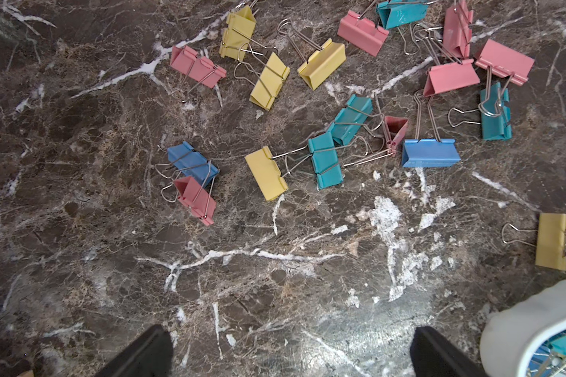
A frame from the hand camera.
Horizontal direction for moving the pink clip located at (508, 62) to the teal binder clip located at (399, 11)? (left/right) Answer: Left.
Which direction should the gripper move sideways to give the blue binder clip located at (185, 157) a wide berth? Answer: Right.
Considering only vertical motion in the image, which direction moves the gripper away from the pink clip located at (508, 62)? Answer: Down.
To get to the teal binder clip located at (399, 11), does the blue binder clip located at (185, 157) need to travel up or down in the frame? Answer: Up.
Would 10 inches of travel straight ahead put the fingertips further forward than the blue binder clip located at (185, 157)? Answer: Yes.
